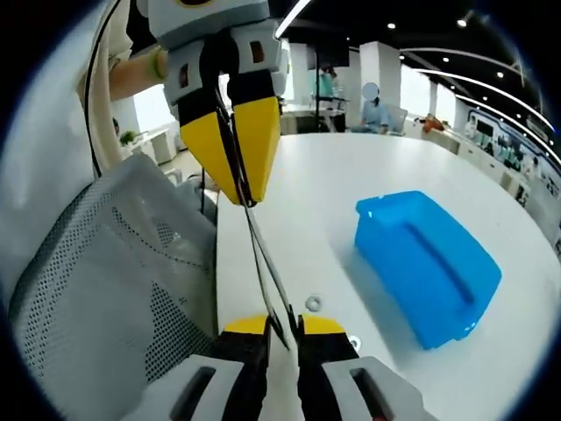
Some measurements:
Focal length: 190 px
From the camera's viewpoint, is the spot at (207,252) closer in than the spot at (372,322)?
Nope
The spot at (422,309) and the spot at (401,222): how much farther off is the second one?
0.112 meters
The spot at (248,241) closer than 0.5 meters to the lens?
Yep
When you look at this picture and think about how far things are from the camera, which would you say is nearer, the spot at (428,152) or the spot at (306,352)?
The spot at (306,352)
